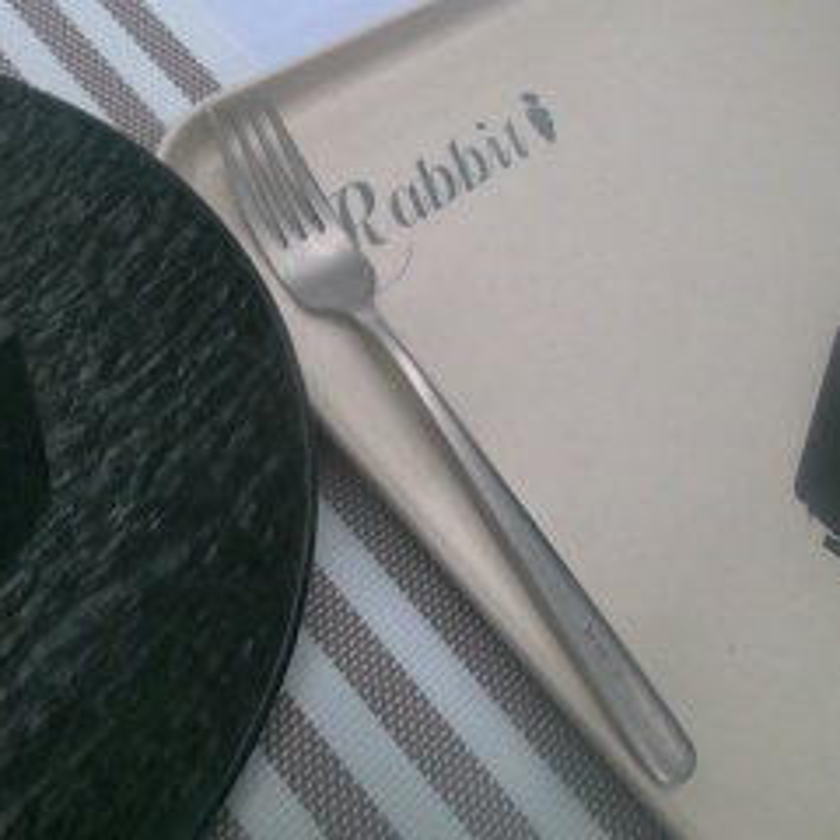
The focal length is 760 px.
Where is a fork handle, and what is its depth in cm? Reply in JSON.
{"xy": [649, 729], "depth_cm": 16.6}
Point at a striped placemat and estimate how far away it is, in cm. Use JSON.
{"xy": [421, 743], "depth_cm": 16.1}
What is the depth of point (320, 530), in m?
0.18
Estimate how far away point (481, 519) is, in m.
0.18
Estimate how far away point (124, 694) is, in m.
0.14
